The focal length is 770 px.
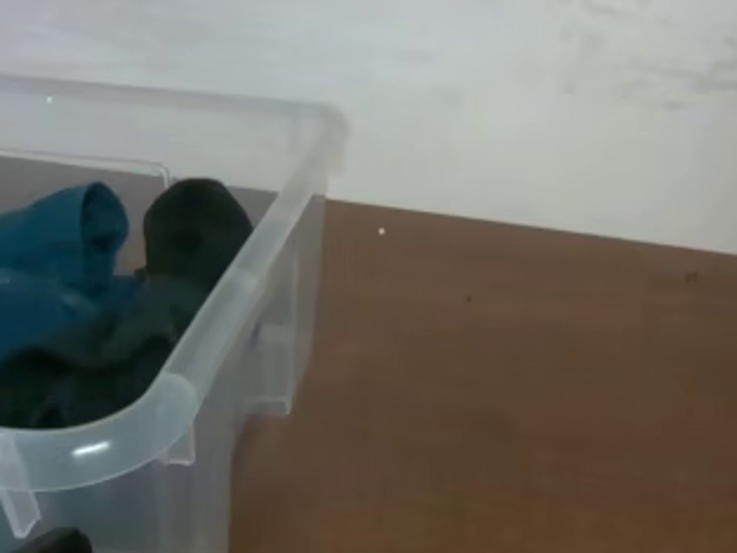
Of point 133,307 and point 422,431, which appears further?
point 422,431

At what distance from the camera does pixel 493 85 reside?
58.0 centimetres

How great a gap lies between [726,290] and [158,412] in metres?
0.470

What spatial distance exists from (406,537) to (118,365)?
0.467ft

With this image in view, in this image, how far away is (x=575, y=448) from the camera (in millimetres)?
379

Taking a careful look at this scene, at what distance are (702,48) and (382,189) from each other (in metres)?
0.271

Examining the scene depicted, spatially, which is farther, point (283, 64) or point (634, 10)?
point (283, 64)

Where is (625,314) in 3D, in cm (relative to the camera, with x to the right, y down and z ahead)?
(17.4, 2.5, 49.9)

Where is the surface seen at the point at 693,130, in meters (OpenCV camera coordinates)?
(0.247, -0.111, 0.555)

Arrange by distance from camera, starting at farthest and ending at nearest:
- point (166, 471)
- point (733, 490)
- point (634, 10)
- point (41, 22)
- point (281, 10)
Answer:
1. point (41, 22)
2. point (281, 10)
3. point (634, 10)
4. point (733, 490)
5. point (166, 471)

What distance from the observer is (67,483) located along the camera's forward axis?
169 millimetres

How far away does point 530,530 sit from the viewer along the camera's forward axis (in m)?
0.330

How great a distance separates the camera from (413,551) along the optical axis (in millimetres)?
319

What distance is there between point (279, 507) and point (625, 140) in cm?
39.0

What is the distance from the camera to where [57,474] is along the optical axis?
16.9cm

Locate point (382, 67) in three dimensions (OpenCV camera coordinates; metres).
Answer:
(0.013, -0.162, 0.595)

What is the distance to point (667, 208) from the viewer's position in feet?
1.925

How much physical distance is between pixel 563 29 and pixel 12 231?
0.385 metres

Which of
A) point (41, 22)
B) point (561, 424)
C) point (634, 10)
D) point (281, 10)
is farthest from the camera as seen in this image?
point (41, 22)

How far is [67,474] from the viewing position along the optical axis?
0.169 m

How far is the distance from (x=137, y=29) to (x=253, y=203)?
0.288 meters

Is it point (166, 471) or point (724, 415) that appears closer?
point (166, 471)

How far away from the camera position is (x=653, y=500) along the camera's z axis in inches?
13.65
